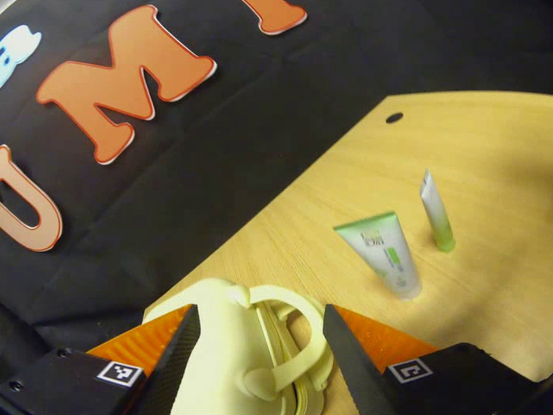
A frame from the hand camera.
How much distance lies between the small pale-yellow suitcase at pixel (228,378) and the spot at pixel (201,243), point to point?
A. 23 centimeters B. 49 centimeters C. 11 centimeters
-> B.
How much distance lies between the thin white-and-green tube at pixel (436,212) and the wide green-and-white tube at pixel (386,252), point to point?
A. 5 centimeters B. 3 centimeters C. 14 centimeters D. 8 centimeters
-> D.
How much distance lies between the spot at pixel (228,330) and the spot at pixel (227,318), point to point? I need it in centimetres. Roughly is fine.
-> 2 centimeters
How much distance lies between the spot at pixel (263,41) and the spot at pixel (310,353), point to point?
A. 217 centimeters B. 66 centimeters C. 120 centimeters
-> B.
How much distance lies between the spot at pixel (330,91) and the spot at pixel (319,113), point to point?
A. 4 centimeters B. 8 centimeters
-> B.
